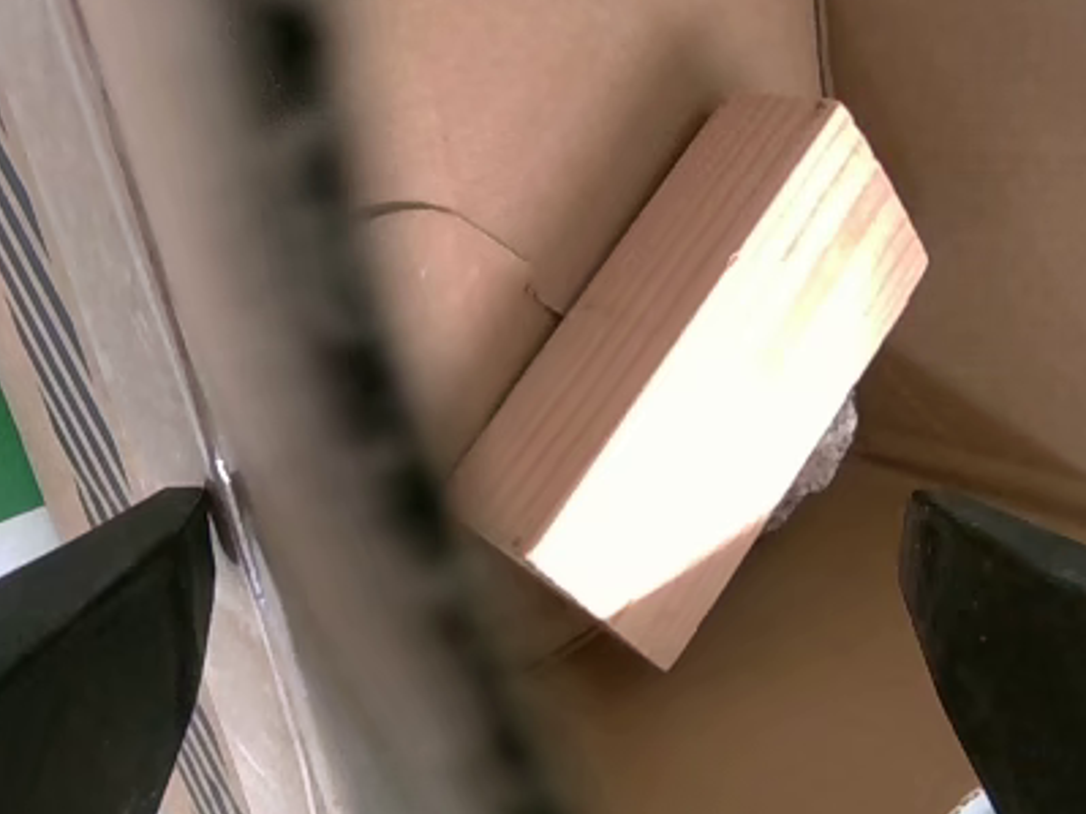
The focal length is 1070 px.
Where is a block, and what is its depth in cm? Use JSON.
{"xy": [632, 469], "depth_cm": 22.7}
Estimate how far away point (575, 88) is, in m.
0.250
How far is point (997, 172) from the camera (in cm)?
27.1
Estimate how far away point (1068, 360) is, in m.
0.273
